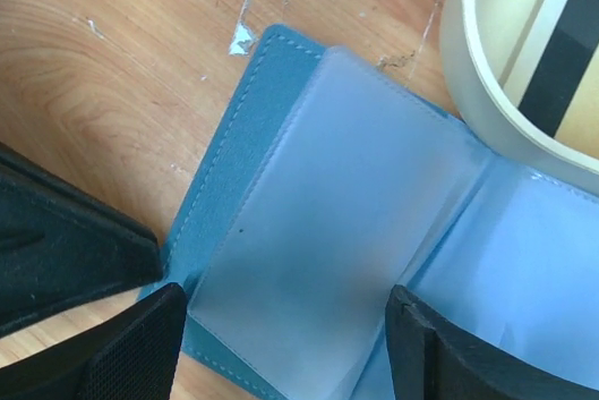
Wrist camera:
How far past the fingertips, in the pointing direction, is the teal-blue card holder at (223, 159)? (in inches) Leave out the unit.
1.3
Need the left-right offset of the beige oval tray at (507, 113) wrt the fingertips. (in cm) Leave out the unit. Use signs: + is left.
-5.0
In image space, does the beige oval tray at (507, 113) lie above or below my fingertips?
above
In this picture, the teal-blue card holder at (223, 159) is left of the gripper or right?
left
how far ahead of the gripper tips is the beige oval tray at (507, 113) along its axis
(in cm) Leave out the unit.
0.6
